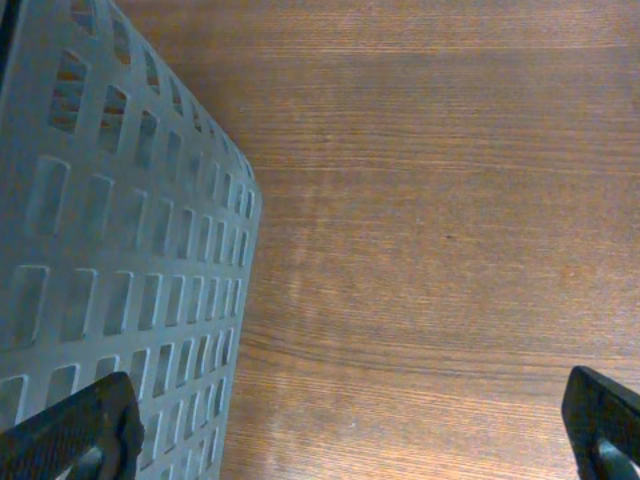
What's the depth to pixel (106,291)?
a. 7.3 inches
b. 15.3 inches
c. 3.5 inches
a. 7.3 inches
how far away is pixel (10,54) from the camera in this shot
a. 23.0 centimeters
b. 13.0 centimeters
b. 13.0 centimeters
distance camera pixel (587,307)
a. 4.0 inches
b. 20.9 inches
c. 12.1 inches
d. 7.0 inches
c. 12.1 inches
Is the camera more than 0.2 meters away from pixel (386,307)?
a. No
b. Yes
b. Yes
